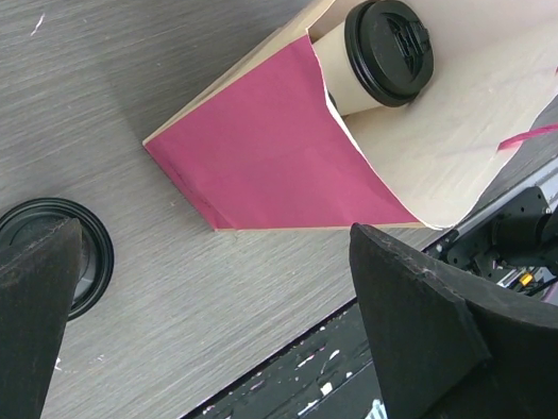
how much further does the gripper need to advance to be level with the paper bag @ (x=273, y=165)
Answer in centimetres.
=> 9.2 cm ahead.
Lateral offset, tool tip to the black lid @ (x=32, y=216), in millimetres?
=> About 139 mm to the left, I think.
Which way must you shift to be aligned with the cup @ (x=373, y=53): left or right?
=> Hmm, right.
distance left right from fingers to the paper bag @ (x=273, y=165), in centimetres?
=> Best guess: 3.2 cm to the right.
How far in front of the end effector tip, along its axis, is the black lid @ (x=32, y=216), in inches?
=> That'd be 4.5 in.
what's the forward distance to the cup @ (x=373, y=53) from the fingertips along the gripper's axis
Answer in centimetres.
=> Around 20.8 cm to go.
